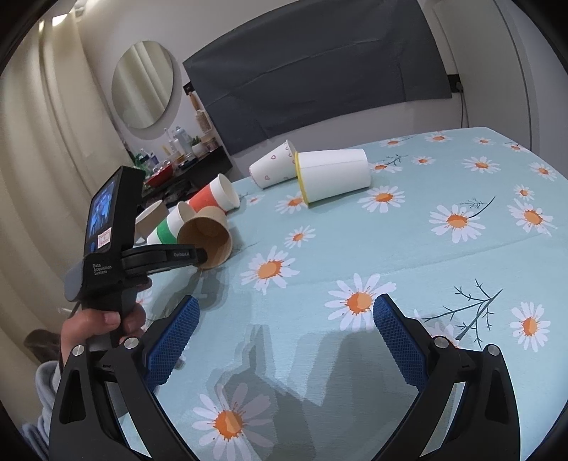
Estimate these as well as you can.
the surface at (253, 241) vs the surface at (239, 128) closest ... the surface at (253, 241)
measured distance the surface at (253, 241) to the surface at (305, 208) ... 0.086 meters
farther target (the surface at (305, 208), the surface at (421, 238)) ... the surface at (305, 208)
larger camera distance the surface at (276, 78) or the surface at (355, 199) ... the surface at (276, 78)
measured depth of the surface at (333, 360) ... 0.126 meters
est. distance the surface at (421, 238) to the surface at (333, 360) ... 0.135 meters
direct distance the surface at (239, 128)–the surface at (355, 199) ... 0.936 meters
